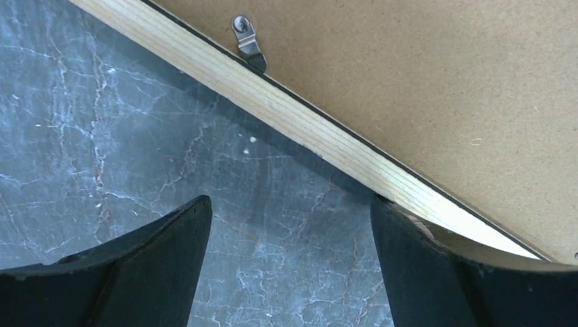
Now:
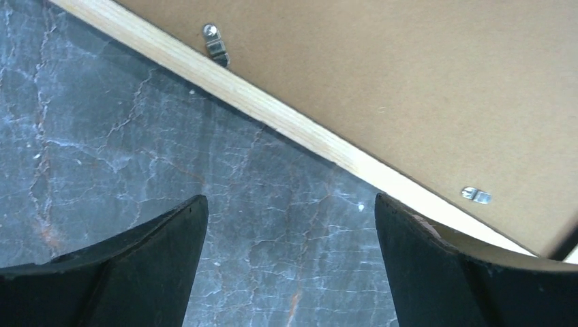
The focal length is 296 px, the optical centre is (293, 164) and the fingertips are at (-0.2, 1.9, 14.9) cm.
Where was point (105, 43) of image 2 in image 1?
[155, 99]
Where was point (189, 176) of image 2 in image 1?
[242, 235]
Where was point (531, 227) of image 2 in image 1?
out of view
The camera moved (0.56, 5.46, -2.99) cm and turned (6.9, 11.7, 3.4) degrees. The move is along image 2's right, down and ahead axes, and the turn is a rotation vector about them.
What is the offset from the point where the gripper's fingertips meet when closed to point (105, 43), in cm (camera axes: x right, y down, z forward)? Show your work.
In image 1: (155, 99)
Lens distortion: small
Without the rotation = (155, 99) rotated by (-6.9, -11.7, -3.4) degrees = (73, 141)
Shift in y = 141 - 43 = 98 px
Pixels from centre = 141 - 164 = -23 px
Depth = (focal length * move down - pixels from centre * move ahead) / shift = (296 * 5.46 - (-23) * (-2.99)) / 98 = (1616.16 - 68.77) / 98 = 1547.39 / 98 = 15.8 cm
Right of the camera: about -10.2 cm
Down from the camera: about -6.6 cm
Offset = (right, down, depth) - fingertips = (-10.2, -6.6, 15.8) - (-0.2, 1.9, 14.9) = (-10.0, -8.5, 0.9) cm
Is that point where the fingertips would close? no
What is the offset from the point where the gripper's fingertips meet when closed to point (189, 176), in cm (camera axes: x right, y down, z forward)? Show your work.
In image 1: (242, 235)
Lens distortion: small
Without the rotation = (242, 235) rotated by (-6.9, -11.7, -3.4) degrees = (179, 285)
Shift in y = 285 - 176 = 109 px
Pixels from centre = 285 - 164 = 121 px
Depth = (focal length * move down - pixels from centre * move ahead) / shift = (296 * 5.46 - 121 * (-2.99)) / 109 = (1616.16 - (-361.79)) / 109 = 1977.95 / 109 = 18.1 cm
Right of the camera = (x - centre x) * depth / focal length = (189 - 293) * 18.1 / 296 = -6.4 cm
Down from the camera = (y - centre y) * depth / focal length = (176 - 164) * 18.1 / 296 = 0.7 cm
Offset = (right, down, depth) - fingertips = (-6.4, 0.7, 18.1) - (-0.2, 1.9, 14.9) = (-6.2, -1.2, 3.2) cm
Is that point where the fingertips would close? no
